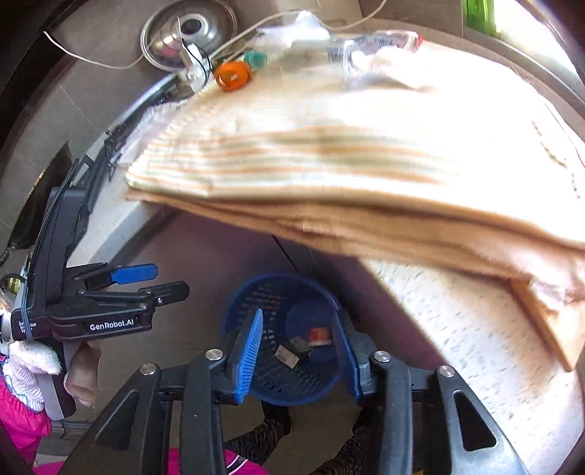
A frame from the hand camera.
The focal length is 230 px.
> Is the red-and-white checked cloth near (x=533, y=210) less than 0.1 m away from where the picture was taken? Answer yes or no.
no red-and-white checked cloth visible
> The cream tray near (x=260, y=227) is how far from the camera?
not in this picture
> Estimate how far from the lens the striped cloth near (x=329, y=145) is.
0.144 m
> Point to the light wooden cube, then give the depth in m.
light wooden cube not visible
